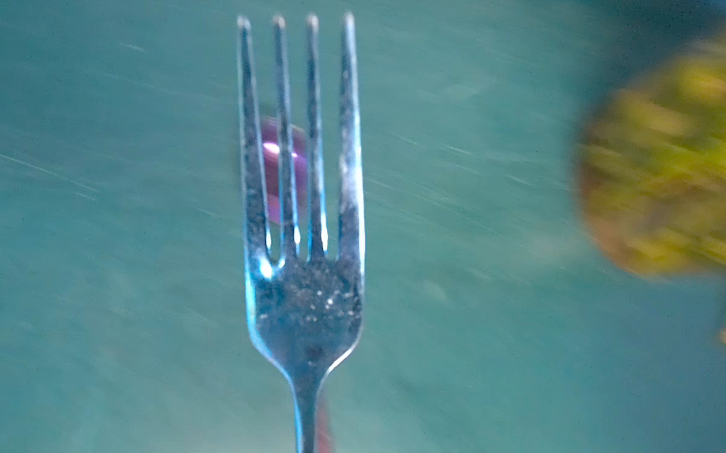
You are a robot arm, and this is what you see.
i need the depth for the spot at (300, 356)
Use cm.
8.4
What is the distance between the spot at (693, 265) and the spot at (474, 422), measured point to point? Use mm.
187
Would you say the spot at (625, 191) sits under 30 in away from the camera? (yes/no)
yes
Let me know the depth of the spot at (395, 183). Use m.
0.289
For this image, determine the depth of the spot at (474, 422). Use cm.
28.3
